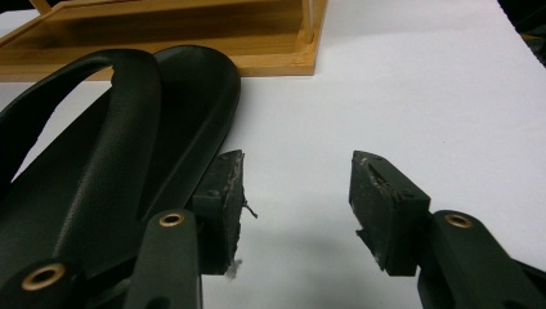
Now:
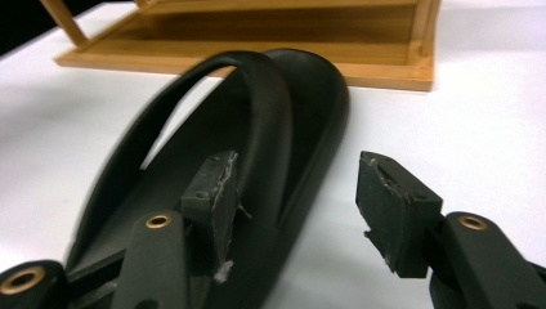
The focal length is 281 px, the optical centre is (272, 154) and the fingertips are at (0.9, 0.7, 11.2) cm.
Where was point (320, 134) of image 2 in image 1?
[201, 124]
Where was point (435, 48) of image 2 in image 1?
[321, 35]
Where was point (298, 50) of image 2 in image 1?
[196, 46]
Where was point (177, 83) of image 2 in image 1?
[39, 84]
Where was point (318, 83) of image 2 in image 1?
[211, 76]
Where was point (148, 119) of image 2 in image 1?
[7, 123]
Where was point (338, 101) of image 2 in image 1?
[225, 91]
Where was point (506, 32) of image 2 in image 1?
[382, 17]
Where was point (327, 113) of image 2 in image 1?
[213, 105]
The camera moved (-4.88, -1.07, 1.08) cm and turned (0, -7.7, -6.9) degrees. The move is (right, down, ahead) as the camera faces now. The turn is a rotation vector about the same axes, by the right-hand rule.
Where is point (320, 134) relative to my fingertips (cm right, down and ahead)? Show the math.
In image 1: (201, 124)
Lens distortion: small
Without the rotation = (201, 124) rotated by (0, 7.7, 6.9) degrees = (244, 119)
Disparity in x = 244 - 320 = -76 px
Pixels from centre = 244 - 272 = -28 px
Depth = (focal length × move right - pixels from centre × move ahead) / disparity = (281 × (-4.88) - (-28) × 1.08) / (-76) = (-1371.28 - (-30.24)) / (-76) = -1341.04 / (-76) = 17.6 cm
Right of the camera = (x - centre x) × depth / focal length = (320 - 272) × 17.6 / 281 = 3.0 cm
Down from the camera = (y - centre y) × depth / focal length = (134 - 154) × 17.6 / 281 = -1.3 cm
Offset = (right, down, depth) - fingertips = (3.0, -1.3, 17.6) - (0.9, 0.7, 11.2) = (2.1, -2.0, 6.4) cm
Would the fingertips close on that exact spot? no
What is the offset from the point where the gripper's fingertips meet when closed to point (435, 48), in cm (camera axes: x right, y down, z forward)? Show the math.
In image 1: (321, 35)
Lens distortion: small
Without the rotation = (321, 35) rotated by (0, 7.7, 6.9) degrees = (376, 40)
Disparity in x = 376 - 435 = -59 px
Pixels from centre = 376 - 272 = 104 px
Depth = (focal length × move right - pixels from centre × move ahead) / disparity = (281 × (-4.88) - 104 × 1.08) / (-59) = (-1371.28 - 112.32) / (-59) = -1483.6 / (-59) = 25.1 cm
Right of the camera ≈ 14.8 cm
Down from the camera ≈ -9.6 cm
Offset = (right, down, depth) - fingertips = (14.8, -9.6, 25.1) - (0.9, 0.7, 11.2) = (13.9, -10.3, 13.9) cm
Would the fingertips close on that exact spot? no
